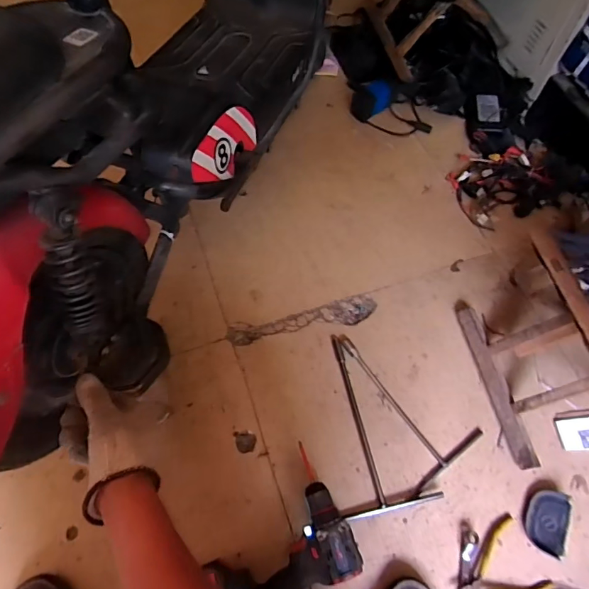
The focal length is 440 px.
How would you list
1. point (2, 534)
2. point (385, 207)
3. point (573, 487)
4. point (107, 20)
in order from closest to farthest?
point (107, 20) < point (2, 534) < point (573, 487) < point (385, 207)

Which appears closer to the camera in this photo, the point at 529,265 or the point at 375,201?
the point at 529,265

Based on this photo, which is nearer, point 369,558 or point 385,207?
point 369,558

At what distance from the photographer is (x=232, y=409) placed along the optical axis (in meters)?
0.795

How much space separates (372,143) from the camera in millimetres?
1099

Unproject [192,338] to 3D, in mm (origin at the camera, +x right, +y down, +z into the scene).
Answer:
(-206, 88, 899)

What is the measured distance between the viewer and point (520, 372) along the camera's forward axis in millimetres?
861

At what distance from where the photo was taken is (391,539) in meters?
0.714

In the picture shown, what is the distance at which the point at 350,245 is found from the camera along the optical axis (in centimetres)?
97.7

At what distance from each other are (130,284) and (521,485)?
74.2 centimetres

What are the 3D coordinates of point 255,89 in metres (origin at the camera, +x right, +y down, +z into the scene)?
(-0.065, -0.342, 0.742)

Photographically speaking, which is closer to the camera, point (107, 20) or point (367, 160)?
point (107, 20)

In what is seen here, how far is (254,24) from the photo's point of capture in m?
0.902

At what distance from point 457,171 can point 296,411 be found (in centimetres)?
70.1

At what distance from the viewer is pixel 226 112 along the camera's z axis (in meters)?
0.654

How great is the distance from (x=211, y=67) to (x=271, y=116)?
0.139 m

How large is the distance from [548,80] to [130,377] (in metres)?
1.136

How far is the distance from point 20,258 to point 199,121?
1.004 feet

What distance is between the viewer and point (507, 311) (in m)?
0.933

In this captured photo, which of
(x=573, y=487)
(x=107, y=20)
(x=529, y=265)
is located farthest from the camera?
(x=529, y=265)

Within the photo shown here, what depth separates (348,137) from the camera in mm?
1133

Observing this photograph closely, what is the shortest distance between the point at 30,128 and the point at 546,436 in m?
0.891

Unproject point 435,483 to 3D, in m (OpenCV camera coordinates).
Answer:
(0.241, 0.323, 0.758)
